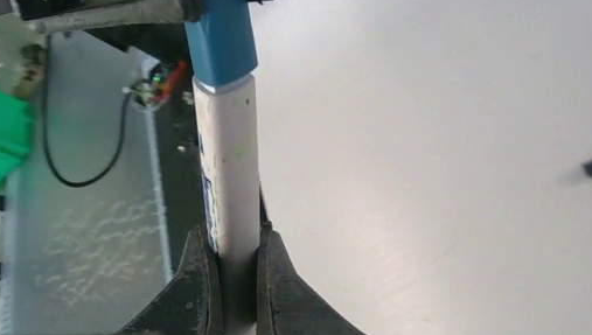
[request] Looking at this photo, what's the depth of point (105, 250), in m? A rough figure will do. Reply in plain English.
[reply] Point (105, 250) appears at a camera distance of 0.57 metres.
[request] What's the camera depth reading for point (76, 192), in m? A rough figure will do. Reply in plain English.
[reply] From where the picture was taken, point (76, 192) is about 0.65 metres away.
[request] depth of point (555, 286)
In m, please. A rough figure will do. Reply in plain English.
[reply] The z-distance from the camera to point (555, 286) is 0.29 metres.
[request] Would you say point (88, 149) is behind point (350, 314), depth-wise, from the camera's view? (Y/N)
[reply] Y
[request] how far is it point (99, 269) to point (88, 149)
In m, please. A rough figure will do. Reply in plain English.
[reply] distance from point (99, 269) to point (88, 149) is roughly 0.18 metres
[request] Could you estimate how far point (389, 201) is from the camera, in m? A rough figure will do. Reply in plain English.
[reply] The estimated depth of point (389, 201) from the camera is 0.37 metres.
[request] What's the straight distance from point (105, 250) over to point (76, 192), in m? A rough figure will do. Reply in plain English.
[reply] Point (76, 192) lies at a distance from point (105, 250) of about 0.13 metres.
